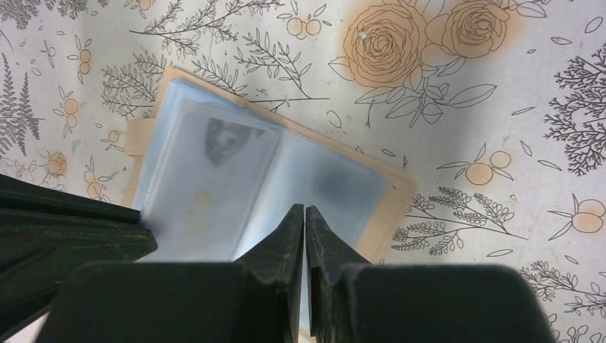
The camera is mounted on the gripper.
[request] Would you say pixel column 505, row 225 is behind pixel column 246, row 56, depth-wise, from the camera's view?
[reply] no
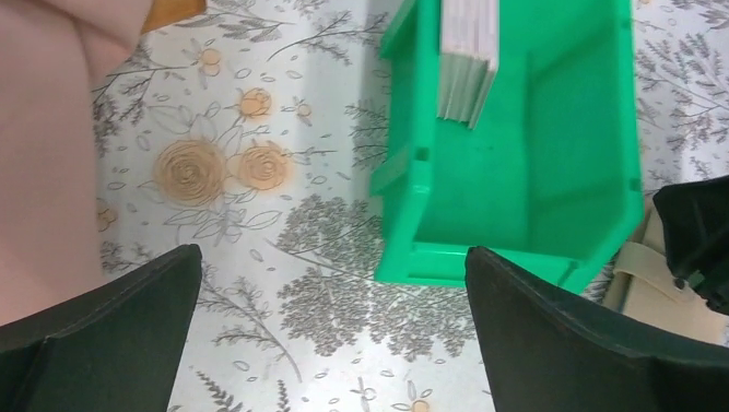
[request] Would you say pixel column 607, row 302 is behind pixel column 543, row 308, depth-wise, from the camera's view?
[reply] yes
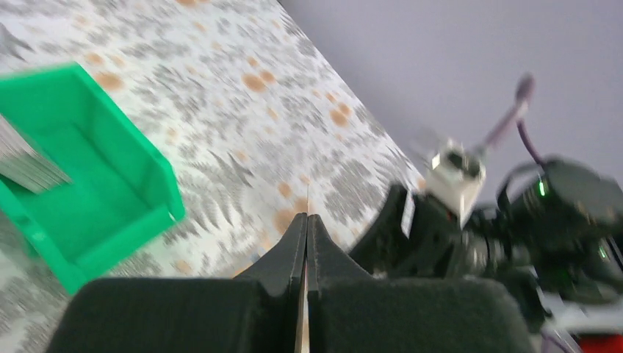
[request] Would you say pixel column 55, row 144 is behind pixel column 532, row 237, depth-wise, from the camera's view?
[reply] yes
